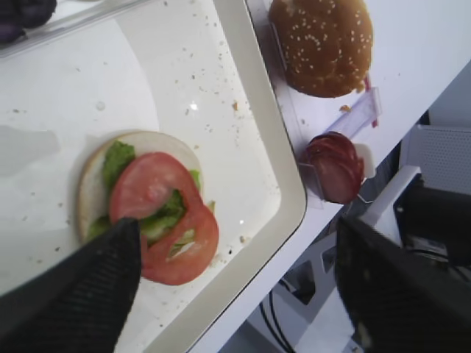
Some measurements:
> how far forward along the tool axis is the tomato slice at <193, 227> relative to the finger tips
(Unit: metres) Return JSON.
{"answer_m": 0.105}
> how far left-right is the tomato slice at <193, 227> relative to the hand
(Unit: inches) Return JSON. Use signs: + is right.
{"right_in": -1.1}
